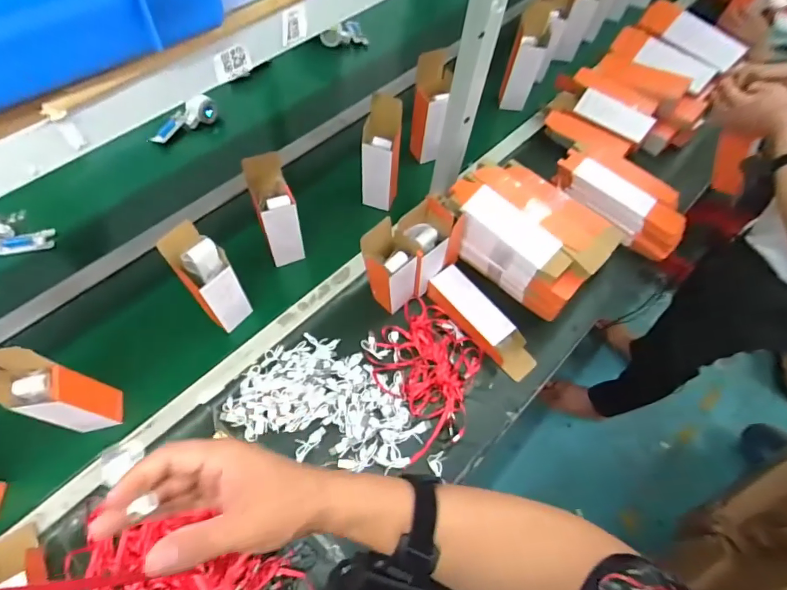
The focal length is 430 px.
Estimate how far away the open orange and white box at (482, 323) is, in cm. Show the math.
Opposite edges: (436, 275), (531, 370)
Real size ≈ 25.7 cm
Size in the image = sqrt((531 - 436)^2 + (370 - 275)^2) = 134 px
Depth = focal length * real size / size in the image = 430 * 25.7 / 134 = 82.5 cm
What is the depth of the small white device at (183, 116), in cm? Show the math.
Opposite edges: (149, 138), (217, 109)
Real size ≈ 17.6 cm
Size in the image = sqrt((217 - 149)^2 + (138 - 109)^2) = 74 px
Depth = focal length * real size / size in the image = 430 * 17.6 / 74 = 102.3 cm
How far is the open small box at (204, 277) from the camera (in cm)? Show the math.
Opposite edges: (172, 229), (244, 320)
Real size ≈ 19.7 cm
Size in the image = sqrt((244 - 172)^2 + (320 - 229)^2) = 116 px
Depth = focal length * real size / size in the image = 430 * 19.7 / 116 = 73.0 cm
